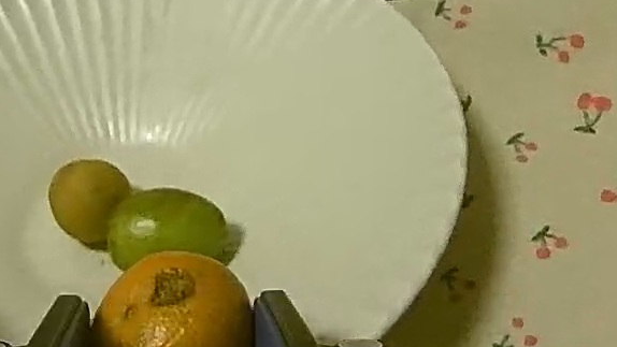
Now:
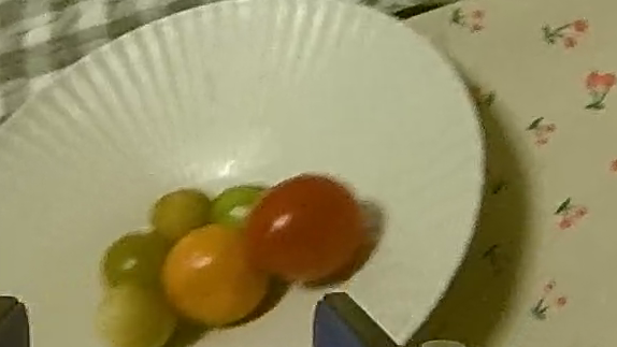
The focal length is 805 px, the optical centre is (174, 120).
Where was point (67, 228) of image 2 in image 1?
out of view
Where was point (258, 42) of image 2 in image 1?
out of view
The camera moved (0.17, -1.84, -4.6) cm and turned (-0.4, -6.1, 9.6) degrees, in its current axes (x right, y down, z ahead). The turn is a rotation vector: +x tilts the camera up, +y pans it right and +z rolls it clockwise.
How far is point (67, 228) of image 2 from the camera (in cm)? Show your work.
In image 1: out of view, so can't triangulate
Depth ≈ 32.9 cm
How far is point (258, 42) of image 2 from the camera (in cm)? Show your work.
In image 1: out of view, so can't triangulate
Depth ≈ 34.0 cm
